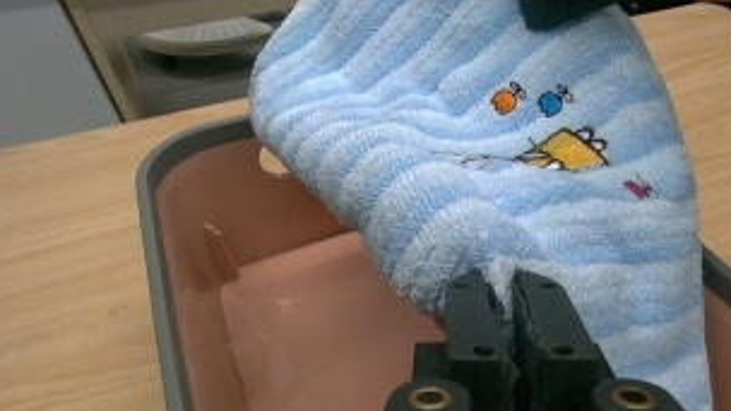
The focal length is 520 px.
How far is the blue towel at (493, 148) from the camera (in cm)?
20.0
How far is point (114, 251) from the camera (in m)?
0.32
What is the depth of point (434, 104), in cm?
18.9
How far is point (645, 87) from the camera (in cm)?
17.8
